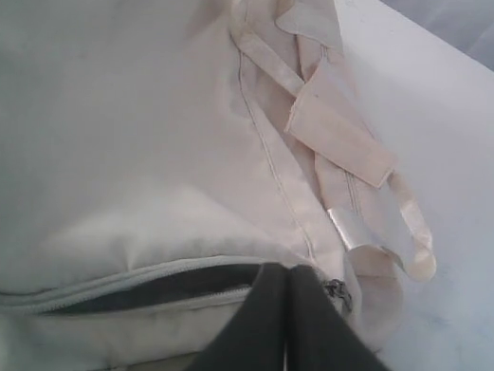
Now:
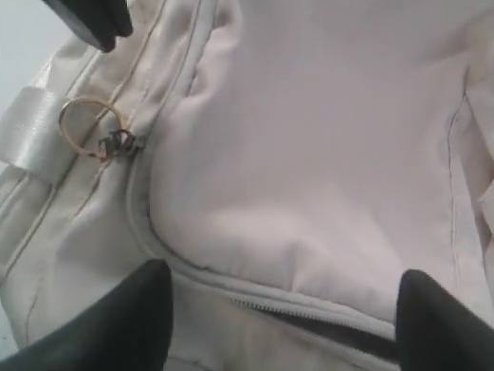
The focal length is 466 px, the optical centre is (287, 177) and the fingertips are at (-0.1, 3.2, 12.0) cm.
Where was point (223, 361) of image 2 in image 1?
[100, 358]
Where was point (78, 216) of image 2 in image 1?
out of view
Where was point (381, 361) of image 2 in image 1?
[213, 295]
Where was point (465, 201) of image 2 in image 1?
[273, 137]
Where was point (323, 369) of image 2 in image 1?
[172, 325]
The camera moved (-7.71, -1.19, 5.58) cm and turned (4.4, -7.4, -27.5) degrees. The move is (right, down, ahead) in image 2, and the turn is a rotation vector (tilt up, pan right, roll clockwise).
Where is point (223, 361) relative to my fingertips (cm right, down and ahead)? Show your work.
Same point in image 1: (100, 358)
Lens distortion: small
Without the rotation = (100, 358) rotated by (-4.4, 7.4, 27.5) degrees = (93, 297)
Shift in x = 93 - 223 = -130 px
Pixels from centre = 93 - 287 = -194 px
Depth = (focal length * move right - pixels from centre * move ahead) / shift = (466 * (-7.71) - (-194) * 5.58) / (-130) = (-3592.86 - (-1082.52)) / (-130) = -2510.34 / (-130) = 19.3 cm
Right of the camera = (x - centre x) * depth / focal length = (223 - 287) * 19.3 / 466 = -2.7 cm
Down from the camera = (y - centre y) * depth / focal length = (361 - 177) * 19.3 / 466 = 7.6 cm
From the fingertips = (right, down, depth) - fingertips = (-2.7, 7.6, 19.3) - (-0.1, 3.2, 12.0) = (-2.6, 4.4, 7.3) cm
Between the fingers? no
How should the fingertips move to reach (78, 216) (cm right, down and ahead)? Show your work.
Same point in image 1: out of view, so can't triangulate
Depth by eye: about 18.7 cm
Right of the camera = (x - centre x) * depth / focal length = (78 - 287) * 18.7 / 466 = -8.4 cm
Down from the camera = (y - centre y) * depth / focal length = (216 - 177) * 18.7 / 466 = 1.6 cm
From the fingertips = (right, down, depth) - fingertips = (-8.4, 1.6, 18.7) - (-0.1, 3.2, 12.0) = (-8.3, -1.6, 6.7) cm
Between the fingers? no
